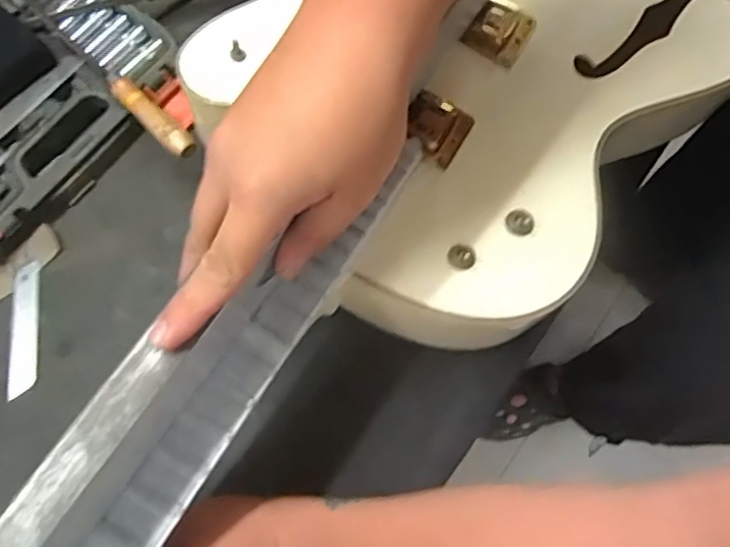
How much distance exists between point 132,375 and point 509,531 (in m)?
0.197

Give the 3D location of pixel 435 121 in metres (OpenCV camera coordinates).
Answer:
(0.046, -0.100, 0.384)

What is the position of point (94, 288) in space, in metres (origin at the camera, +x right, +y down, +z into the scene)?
(-0.223, 0.013, 0.477)

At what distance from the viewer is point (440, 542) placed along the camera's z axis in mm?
297

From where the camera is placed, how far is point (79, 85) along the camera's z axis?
487 millimetres

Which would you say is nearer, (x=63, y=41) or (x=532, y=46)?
(x=532, y=46)

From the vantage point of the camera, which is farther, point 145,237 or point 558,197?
point 145,237

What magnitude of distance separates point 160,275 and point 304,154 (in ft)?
0.917

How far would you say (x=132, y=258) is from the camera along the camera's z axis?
1.598 feet

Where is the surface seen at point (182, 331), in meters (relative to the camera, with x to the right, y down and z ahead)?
(-0.086, 0.027, 0.274)

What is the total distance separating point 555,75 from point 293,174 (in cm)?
24.1

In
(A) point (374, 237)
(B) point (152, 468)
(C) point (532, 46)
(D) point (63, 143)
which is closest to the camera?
(B) point (152, 468)

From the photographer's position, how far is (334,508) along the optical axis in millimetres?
348

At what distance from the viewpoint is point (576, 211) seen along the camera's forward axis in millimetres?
382

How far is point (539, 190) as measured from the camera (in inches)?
15.21

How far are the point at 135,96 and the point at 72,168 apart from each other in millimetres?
79

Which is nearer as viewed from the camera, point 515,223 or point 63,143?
point 515,223

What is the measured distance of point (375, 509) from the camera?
1.092 ft

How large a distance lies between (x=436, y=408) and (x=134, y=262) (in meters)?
0.275

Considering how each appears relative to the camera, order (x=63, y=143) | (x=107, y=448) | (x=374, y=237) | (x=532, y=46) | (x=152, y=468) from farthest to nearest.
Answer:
1. (x=63, y=143)
2. (x=532, y=46)
3. (x=374, y=237)
4. (x=152, y=468)
5. (x=107, y=448)

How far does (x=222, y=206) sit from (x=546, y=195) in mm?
218

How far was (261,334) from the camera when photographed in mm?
340

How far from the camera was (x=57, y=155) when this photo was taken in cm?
47.3
